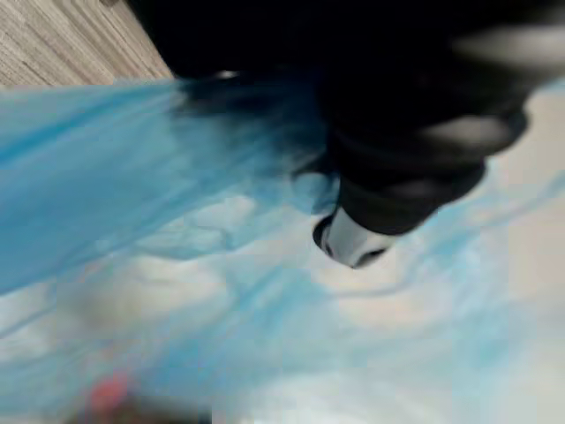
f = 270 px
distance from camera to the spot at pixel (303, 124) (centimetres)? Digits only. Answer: 12.6
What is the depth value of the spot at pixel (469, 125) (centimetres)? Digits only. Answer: 4.6
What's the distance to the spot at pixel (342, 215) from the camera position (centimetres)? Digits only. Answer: 8.7
